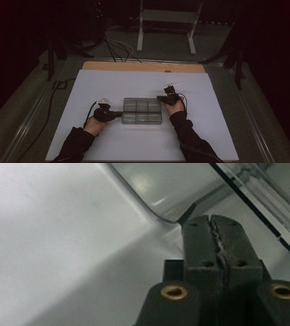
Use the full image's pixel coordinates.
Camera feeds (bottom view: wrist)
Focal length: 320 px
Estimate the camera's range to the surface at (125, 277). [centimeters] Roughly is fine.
12 cm.
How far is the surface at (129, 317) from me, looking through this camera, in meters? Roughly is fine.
0.11 m.
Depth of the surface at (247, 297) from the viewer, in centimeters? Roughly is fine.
8 cm.
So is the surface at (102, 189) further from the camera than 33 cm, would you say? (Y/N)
N.
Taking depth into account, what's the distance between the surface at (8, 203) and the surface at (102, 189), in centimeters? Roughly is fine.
4 cm.
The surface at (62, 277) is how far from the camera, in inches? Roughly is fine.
4 in.
